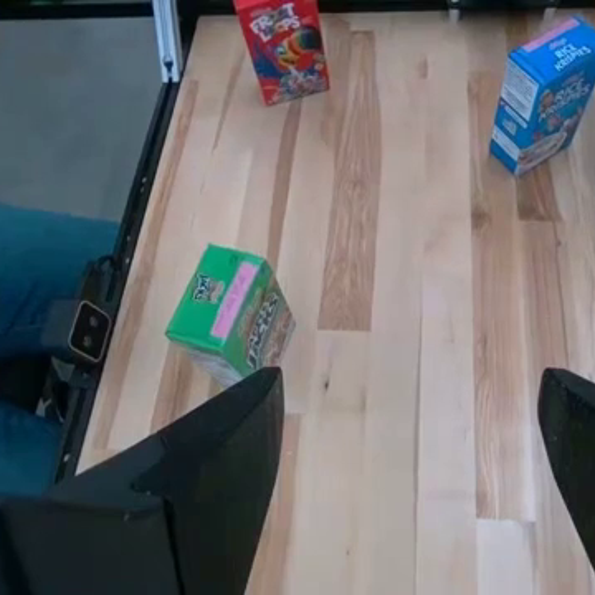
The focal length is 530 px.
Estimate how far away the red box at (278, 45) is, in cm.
52.3
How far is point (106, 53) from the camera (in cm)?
191.3
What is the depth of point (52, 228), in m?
0.60
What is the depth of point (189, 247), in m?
0.52
